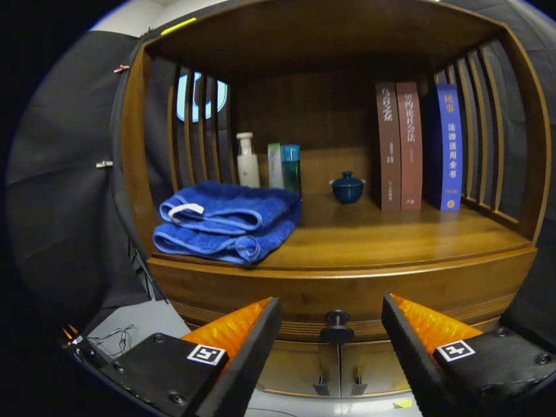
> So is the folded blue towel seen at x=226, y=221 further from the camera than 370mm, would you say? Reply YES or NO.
NO.
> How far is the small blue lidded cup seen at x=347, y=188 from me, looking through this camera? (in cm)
About 40.8cm.
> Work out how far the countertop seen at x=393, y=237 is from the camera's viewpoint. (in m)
About 0.256m.
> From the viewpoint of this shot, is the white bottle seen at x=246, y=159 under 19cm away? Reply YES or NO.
NO.
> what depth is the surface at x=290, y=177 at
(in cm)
About 44.6cm.
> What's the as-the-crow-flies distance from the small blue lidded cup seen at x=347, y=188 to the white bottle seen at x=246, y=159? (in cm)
About 21.6cm.
